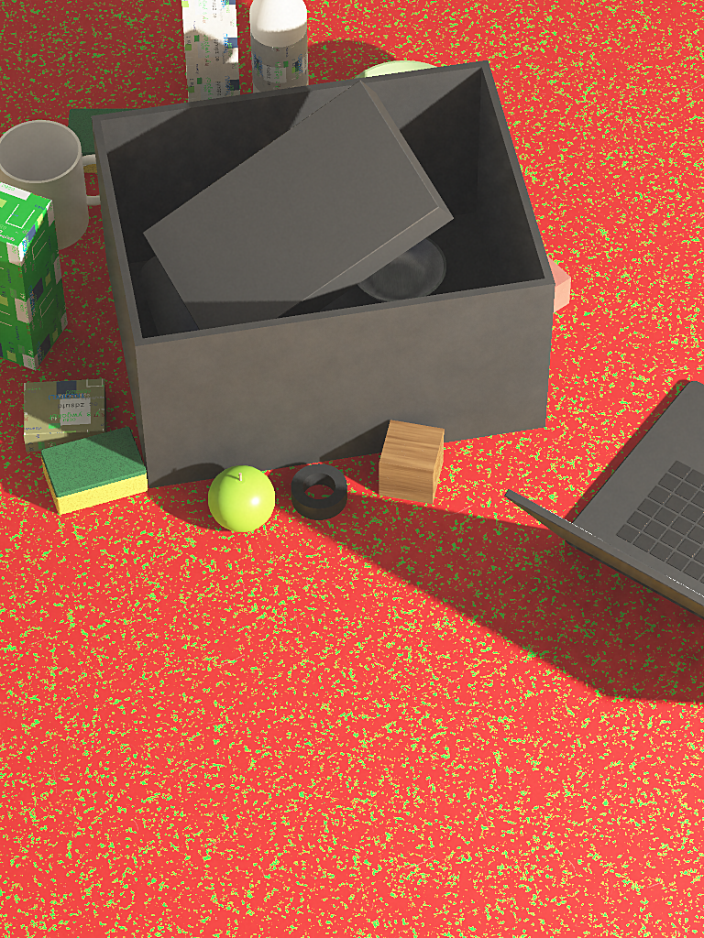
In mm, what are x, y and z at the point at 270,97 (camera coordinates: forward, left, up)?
(3092, 80, 368)

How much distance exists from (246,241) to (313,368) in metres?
0.140

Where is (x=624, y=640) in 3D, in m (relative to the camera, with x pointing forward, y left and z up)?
(2.960, -0.259, -0.163)

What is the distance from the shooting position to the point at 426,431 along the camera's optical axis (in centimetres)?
304.6

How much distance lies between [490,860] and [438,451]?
1.416 ft

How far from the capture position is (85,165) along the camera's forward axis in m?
3.220

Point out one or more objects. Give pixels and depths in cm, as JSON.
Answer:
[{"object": "mug", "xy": [49, 172], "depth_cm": 328.9}, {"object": "box", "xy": [62, 412], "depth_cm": 309.5}]

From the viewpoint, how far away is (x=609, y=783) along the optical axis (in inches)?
112.76

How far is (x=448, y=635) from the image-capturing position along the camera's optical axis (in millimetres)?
2965

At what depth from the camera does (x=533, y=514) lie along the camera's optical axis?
2858 millimetres

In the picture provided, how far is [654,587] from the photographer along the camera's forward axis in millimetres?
2933

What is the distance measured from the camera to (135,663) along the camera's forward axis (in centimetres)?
294.8

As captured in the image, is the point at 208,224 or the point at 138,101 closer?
the point at 208,224

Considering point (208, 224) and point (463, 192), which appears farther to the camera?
point (463, 192)

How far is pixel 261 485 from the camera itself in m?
3.005

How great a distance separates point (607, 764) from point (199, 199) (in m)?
0.669

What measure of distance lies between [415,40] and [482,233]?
295 millimetres
